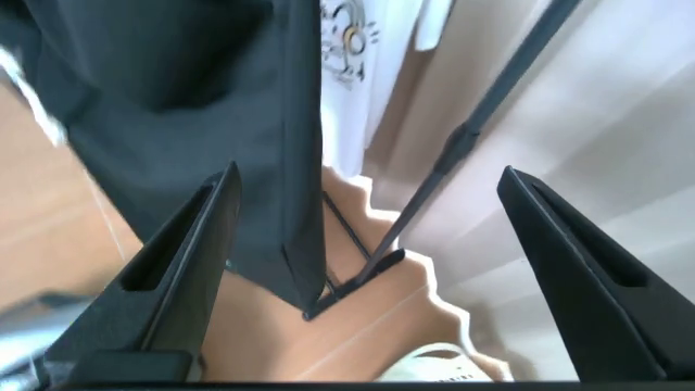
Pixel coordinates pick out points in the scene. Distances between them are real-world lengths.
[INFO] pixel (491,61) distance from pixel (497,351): 832 mm
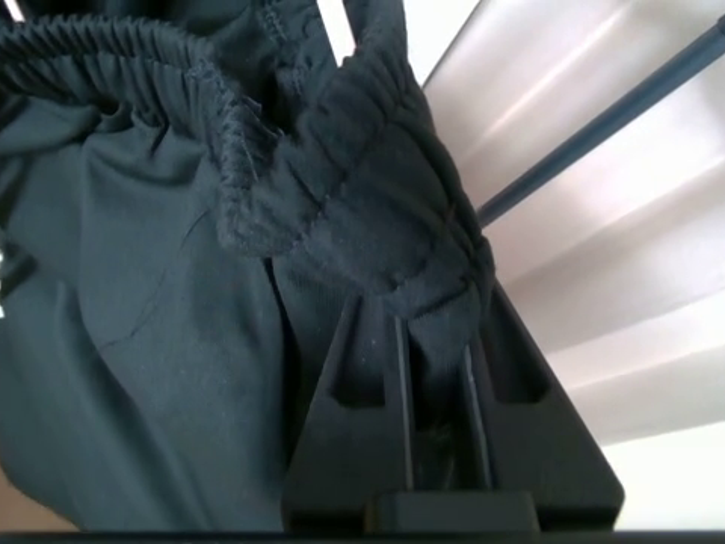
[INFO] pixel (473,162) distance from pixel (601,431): 456 mm
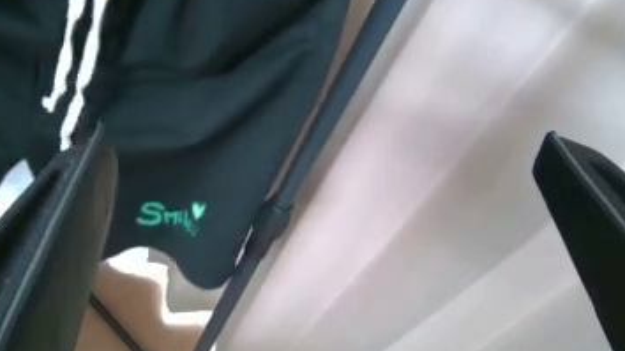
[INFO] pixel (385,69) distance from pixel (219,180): 249 mm
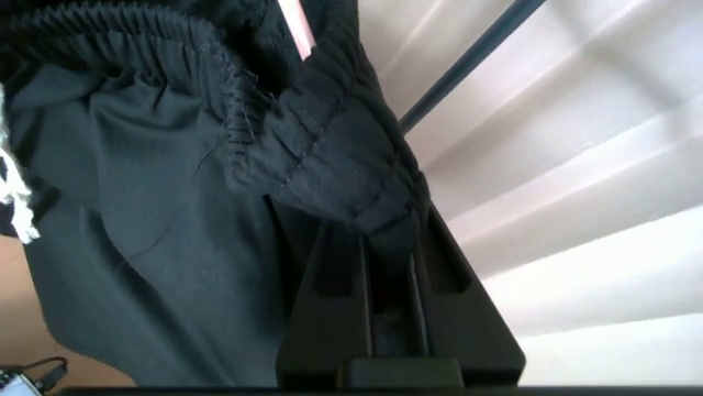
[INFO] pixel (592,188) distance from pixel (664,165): 97 mm
